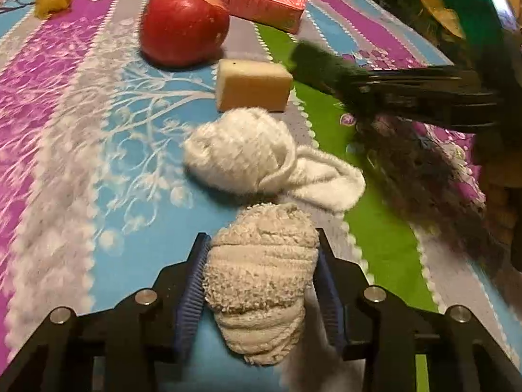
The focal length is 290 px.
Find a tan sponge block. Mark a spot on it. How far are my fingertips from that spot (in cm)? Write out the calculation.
Where the fingertips would meet: at (261, 245), depth ≈ 13.1 cm
Tan sponge block: at (253, 85), depth ≈ 19.0 cm
Forward = object depth - fingertip depth = 19.0 - 13.1 = 5.9 cm
Right of the fingertips ≈ -0.5 cm
Down from the fingertips ≈ -9.0 cm
Distance = √(forward² + right² + down²) = √(5.9² + (-0.5)² + (-9.0)²) = 10.8 cm
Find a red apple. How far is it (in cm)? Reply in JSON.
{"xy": [184, 25], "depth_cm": 19.7}
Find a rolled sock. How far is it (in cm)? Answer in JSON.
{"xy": [261, 284], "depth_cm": 9.0}
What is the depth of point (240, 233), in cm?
10.2
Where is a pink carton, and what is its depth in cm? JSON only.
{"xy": [258, 3], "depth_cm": 31.9}
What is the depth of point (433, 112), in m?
0.150
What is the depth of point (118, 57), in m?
0.208
